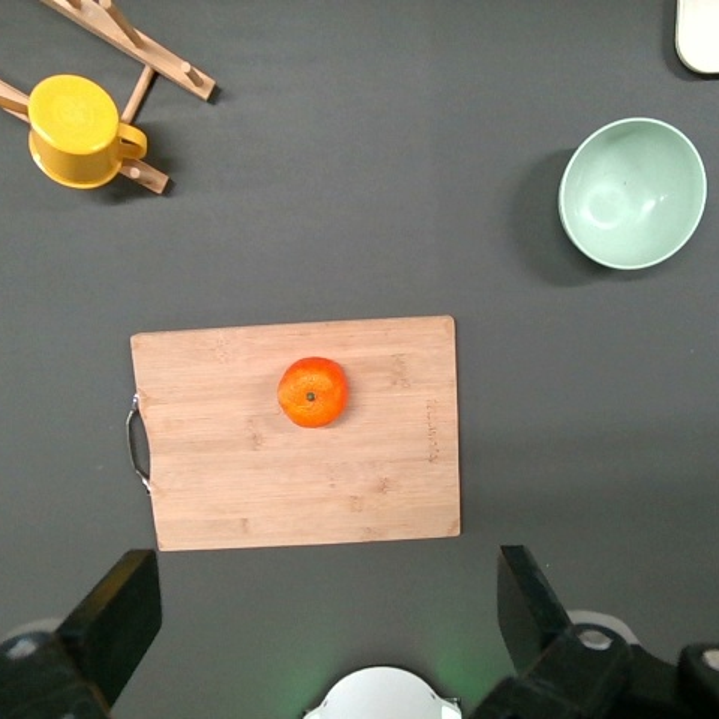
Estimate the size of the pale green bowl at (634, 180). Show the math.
Actual size ≈ 13.4 cm
Edges: (583, 143), (683, 244)
Apparent size = √((683 - 583)² + (244 - 143)²) = 142 px
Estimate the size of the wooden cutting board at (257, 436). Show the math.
Actual size ≈ 32.5 cm
Edges: (149, 442), (457, 425)
Apparent size = √((457 - 149)² + (442 - 425)²) = 308 px
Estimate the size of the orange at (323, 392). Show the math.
Actual size ≈ 6.6 cm
Edges: (277, 392), (348, 392)
Apparent size = 348 - 277 = 71 px
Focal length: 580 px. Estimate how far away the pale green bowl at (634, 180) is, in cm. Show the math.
Depth = focal length · actual size / apparent size = 580 · 13.4 / 142 = 54.7 cm
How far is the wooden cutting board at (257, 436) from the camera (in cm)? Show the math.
Depth = focal length · actual size / apparent size = 580 · 32.5 / 308 = 61.2 cm
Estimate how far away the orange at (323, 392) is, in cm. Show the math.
Depth = focal length · actual size / apparent size = 580 · 6.6 / 71 = 53.9 cm
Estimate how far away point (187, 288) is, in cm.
59.4
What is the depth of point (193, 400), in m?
0.605
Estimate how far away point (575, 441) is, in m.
0.621
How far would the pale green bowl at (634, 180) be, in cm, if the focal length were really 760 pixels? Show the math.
Depth = focal length · actual size / apparent size = 760 · 13.4 / 142 = 71.7 cm
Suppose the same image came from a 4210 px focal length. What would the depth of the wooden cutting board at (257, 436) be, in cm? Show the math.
Depth = focal length · actual size / apparent size = 4210 · 32.5 / 308 = 444.2 cm
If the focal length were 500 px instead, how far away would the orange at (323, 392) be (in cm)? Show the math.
Depth = focal length · actual size / apparent size = 500 · 6.6 / 71 = 46.5 cm
